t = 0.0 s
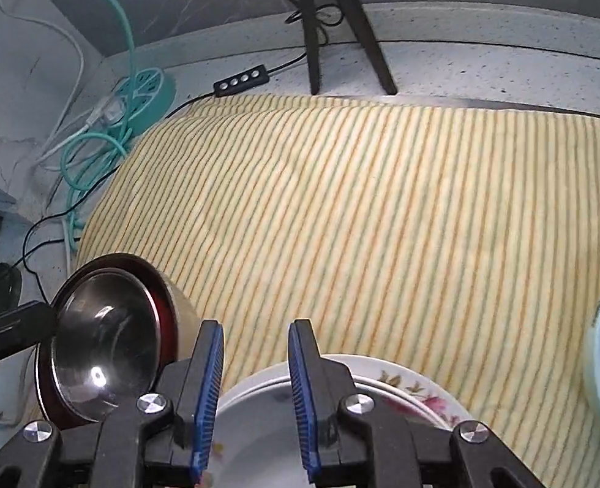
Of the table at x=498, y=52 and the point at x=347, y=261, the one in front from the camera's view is the point at x=347, y=261.
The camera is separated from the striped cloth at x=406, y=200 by 27.0 cm.
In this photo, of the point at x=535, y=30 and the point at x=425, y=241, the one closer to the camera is the point at x=425, y=241.
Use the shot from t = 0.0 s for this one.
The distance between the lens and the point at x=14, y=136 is 41.8 cm.
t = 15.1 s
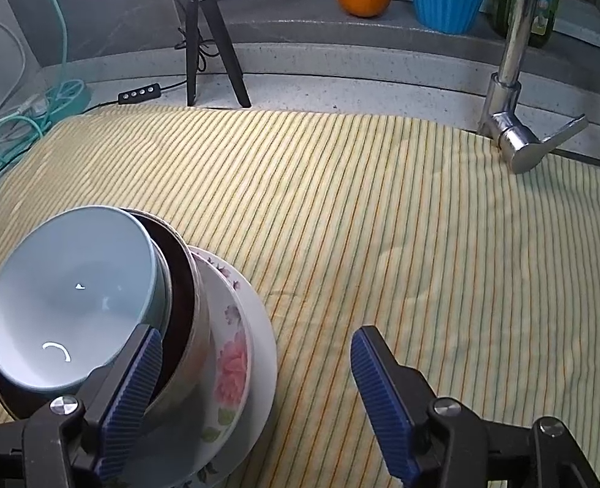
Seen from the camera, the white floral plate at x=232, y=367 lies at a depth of 21.2 cm.
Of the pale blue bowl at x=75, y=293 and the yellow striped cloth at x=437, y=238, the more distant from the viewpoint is the yellow striped cloth.
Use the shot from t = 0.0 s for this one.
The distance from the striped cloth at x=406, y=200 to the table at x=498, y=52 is 23.9 cm.
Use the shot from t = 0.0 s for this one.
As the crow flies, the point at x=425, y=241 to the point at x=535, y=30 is 29.0 cm.
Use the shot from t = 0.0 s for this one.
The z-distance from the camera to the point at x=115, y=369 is 23.8 cm.
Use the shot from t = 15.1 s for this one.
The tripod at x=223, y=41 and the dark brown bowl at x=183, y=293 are 36.6 cm apart.
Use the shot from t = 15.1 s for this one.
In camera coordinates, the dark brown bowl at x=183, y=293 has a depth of 17.9 cm.
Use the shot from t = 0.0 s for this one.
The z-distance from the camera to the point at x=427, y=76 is 35.6 cm.
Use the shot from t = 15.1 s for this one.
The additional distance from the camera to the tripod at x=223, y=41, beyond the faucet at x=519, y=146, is 9.7 cm.
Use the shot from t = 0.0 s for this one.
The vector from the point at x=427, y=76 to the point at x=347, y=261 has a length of 23.2 cm.
